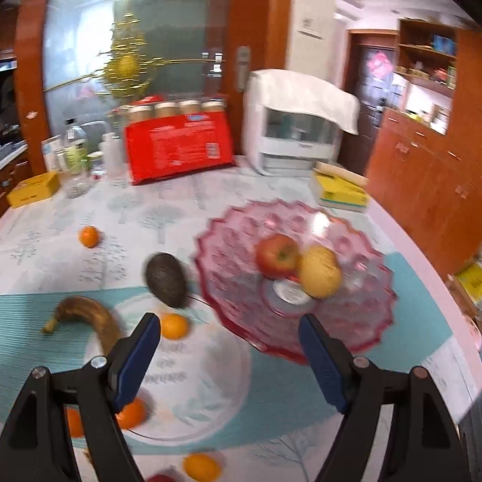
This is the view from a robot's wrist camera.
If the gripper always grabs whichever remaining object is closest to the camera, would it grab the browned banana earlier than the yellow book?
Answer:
Yes.
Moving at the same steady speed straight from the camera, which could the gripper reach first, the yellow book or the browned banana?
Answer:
The browned banana.
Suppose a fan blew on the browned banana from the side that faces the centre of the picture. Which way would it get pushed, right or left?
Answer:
Left.
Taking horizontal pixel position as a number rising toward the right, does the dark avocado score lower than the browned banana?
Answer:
No.
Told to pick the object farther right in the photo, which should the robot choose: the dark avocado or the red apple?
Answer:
The red apple.
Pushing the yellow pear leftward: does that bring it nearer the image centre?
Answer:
Yes.
